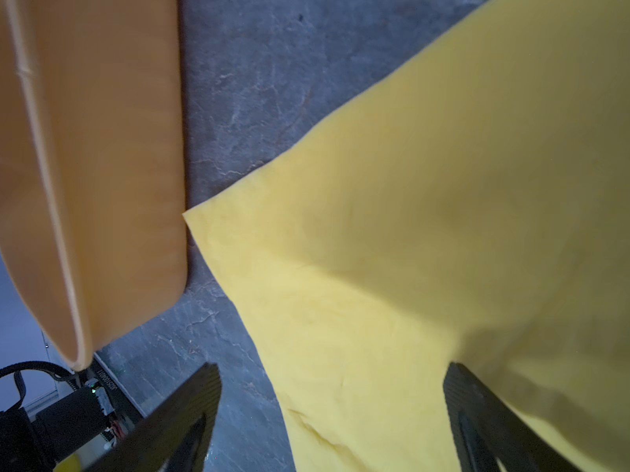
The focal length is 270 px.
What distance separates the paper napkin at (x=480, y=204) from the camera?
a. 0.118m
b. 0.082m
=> b
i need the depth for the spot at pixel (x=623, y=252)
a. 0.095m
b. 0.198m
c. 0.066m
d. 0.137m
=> c
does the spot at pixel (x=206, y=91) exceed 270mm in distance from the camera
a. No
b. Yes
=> a
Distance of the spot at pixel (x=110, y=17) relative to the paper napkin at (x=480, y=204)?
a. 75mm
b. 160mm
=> b
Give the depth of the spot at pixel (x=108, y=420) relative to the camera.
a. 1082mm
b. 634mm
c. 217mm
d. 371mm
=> d
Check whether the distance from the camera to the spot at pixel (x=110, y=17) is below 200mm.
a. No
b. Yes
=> b
